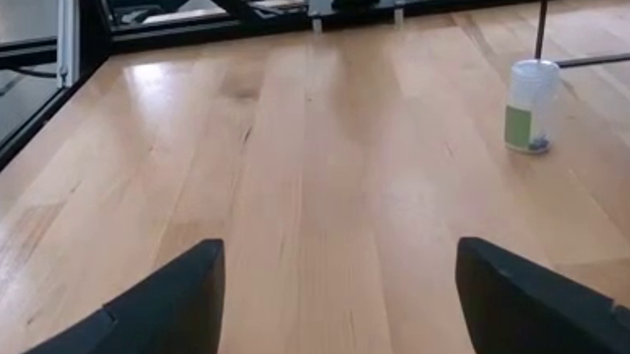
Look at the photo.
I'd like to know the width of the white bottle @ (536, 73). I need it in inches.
around 1.3in

